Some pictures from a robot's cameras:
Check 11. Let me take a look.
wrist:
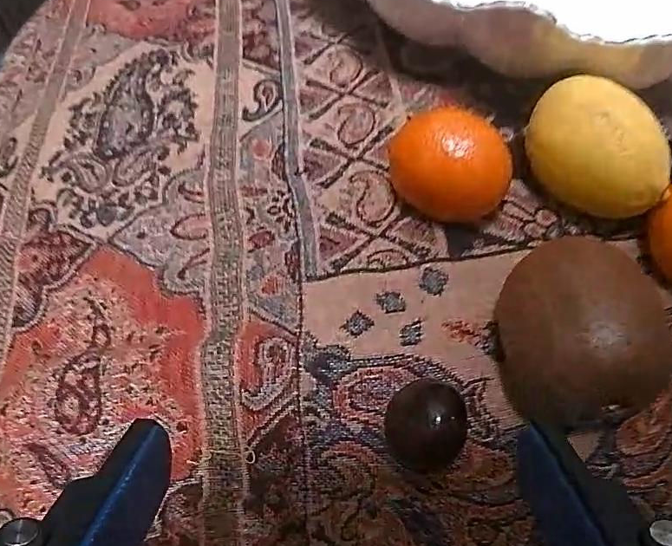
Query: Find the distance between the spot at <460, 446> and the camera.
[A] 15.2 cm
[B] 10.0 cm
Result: [A]
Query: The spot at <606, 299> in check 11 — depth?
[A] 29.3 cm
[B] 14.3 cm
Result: [B]
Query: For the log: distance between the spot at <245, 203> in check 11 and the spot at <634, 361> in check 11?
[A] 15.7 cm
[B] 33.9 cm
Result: [A]
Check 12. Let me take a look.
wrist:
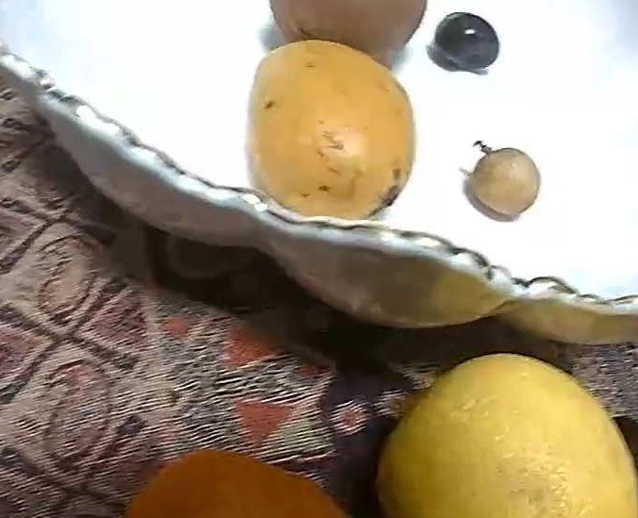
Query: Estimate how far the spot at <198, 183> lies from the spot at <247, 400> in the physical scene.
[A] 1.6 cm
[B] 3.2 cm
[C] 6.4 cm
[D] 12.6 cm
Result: [C]
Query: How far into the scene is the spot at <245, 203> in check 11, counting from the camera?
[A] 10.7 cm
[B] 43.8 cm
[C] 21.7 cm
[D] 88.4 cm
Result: [C]
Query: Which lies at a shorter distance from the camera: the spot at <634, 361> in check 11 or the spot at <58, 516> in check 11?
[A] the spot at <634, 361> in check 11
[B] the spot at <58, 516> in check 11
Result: [B]
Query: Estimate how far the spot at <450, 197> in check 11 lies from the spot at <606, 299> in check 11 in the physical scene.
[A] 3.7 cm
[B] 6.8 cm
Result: [B]
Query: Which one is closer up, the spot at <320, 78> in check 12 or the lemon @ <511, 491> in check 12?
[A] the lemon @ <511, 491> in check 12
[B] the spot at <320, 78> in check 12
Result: [A]
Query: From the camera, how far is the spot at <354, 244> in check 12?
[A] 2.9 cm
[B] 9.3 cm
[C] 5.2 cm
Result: [B]
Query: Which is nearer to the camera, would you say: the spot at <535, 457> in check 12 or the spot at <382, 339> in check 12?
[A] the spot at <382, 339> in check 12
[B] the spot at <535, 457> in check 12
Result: [B]
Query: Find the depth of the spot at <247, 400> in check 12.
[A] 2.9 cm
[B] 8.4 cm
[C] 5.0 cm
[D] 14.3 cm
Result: [D]
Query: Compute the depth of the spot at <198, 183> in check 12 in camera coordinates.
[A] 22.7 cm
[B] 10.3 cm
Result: [B]
